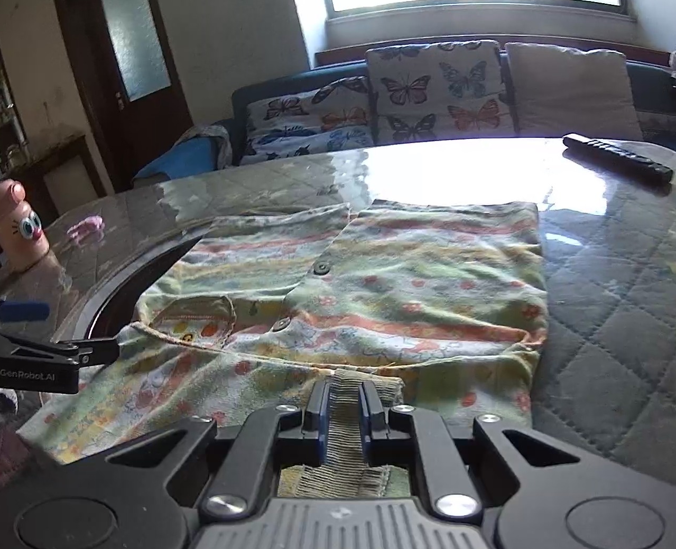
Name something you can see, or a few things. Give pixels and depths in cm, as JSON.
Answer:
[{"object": "grey quilted counter", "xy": [658, 310], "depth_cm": 19.7}]

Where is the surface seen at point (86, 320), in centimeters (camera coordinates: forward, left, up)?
(33.6, 25.4, -4.3)

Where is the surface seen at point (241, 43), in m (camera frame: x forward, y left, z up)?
(1.795, 0.513, 1.242)

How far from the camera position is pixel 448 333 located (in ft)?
0.72

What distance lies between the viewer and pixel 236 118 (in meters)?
1.87

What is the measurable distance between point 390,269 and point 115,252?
36.6 cm

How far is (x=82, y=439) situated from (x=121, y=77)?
116.20 inches

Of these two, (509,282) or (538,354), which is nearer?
(538,354)

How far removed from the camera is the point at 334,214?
376 mm

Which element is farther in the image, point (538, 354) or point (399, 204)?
point (399, 204)

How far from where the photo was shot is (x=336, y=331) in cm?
24.0

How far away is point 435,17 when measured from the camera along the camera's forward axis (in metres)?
2.02

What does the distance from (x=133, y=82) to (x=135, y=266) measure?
2672 mm

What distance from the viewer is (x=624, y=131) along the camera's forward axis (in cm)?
129.0

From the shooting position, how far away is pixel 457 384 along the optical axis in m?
0.18

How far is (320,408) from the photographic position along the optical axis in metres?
0.10

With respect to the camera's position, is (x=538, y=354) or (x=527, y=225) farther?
(x=527, y=225)

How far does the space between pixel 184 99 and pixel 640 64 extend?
2.47 m
